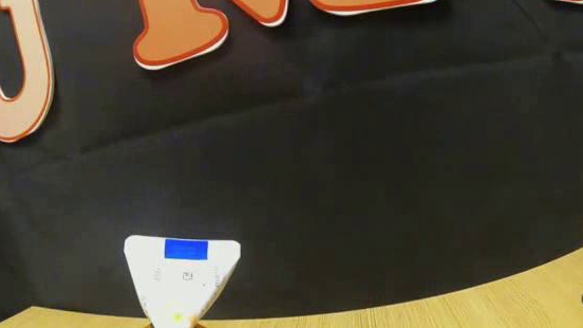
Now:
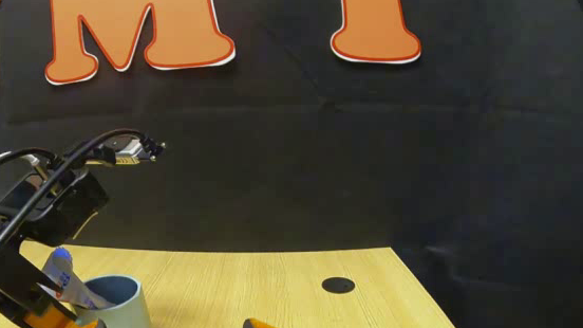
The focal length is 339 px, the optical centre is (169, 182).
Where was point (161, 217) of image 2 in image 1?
[367, 266]
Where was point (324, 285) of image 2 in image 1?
out of view
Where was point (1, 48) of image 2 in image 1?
[53, 38]
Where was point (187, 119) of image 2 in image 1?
[403, 94]
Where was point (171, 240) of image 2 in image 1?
[379, 298]
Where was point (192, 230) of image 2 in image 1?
[413, 276]
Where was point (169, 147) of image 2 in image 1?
[381, 147]
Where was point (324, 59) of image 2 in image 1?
out of view
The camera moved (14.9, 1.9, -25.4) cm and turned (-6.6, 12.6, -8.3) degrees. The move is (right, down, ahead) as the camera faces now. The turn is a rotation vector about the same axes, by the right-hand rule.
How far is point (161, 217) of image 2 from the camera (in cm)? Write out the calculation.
In image 1: (367, 266)
Lens distortion: too large to triangulate
Depth by eye: about 63.5 cm
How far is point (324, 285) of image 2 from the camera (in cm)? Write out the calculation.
In image 1: out of view, so can't triangulate
Depth by eye: about 46.1 cm
